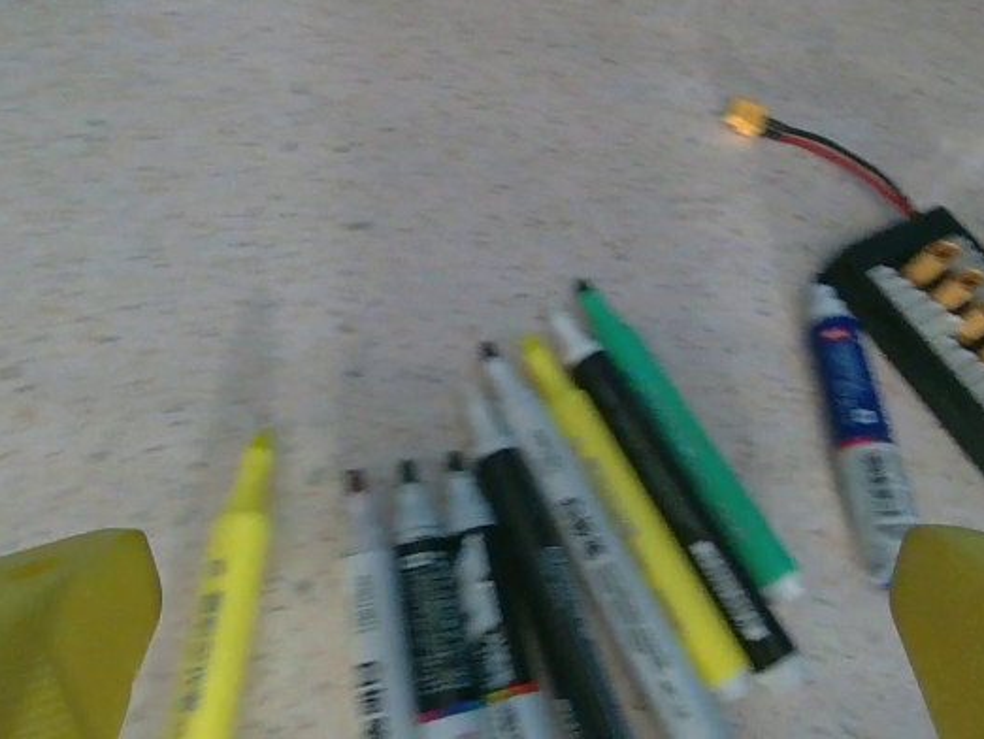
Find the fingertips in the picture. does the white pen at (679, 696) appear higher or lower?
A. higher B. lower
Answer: B
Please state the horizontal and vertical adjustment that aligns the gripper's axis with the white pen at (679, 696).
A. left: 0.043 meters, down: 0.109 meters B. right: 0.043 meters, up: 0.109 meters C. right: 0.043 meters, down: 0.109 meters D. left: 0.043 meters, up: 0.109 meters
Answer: C
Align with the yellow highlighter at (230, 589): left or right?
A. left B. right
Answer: A
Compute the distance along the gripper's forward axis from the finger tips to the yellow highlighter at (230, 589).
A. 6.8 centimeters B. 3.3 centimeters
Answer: A
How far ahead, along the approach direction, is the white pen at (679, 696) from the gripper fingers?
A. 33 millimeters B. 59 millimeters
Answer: B
